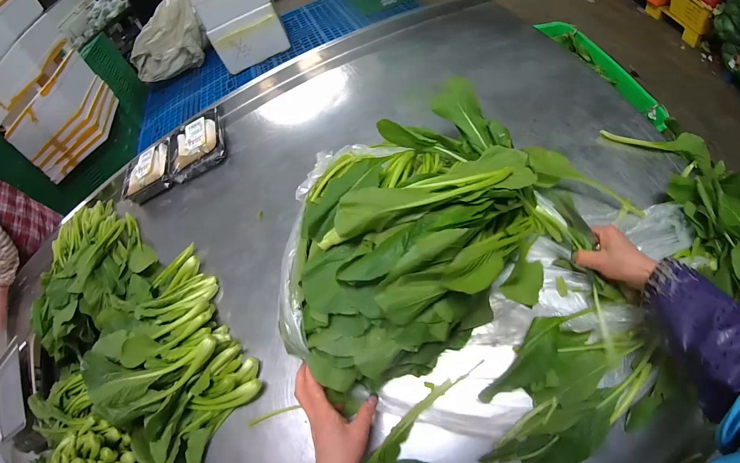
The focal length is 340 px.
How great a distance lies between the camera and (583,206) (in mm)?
466

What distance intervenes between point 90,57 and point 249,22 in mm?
1119

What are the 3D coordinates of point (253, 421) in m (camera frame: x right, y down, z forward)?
(-0.169, 0.277, 0.423)

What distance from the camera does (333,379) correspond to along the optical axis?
1.174ft

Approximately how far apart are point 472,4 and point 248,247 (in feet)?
2.594

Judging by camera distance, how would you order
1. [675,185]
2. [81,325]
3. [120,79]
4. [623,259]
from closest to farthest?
1. [623,259]
2. [675,185]
3. [81,325]
4. [120,79]

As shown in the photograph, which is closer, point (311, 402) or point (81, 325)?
point (311, 402)

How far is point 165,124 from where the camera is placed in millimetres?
1801

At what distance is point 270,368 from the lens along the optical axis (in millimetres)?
459

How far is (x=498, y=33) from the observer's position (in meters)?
0.633

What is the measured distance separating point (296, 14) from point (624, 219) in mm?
2524

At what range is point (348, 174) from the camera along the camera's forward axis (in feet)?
1.500

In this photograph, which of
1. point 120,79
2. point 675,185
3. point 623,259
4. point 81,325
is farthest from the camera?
point 120,79

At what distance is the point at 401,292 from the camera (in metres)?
0.320

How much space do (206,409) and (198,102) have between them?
6.393 feet

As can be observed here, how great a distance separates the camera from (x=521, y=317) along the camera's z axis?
411mm

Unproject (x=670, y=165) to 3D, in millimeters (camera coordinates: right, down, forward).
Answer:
(564, -121, 448)

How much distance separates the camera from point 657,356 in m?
0.323

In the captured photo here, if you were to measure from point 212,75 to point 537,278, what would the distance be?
7.628 feet

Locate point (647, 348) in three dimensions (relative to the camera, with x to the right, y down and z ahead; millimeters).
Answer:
(391, 167, 341)

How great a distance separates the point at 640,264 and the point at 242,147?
29.12 inches

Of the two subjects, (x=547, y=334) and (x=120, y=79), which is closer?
(x=547, y=334)
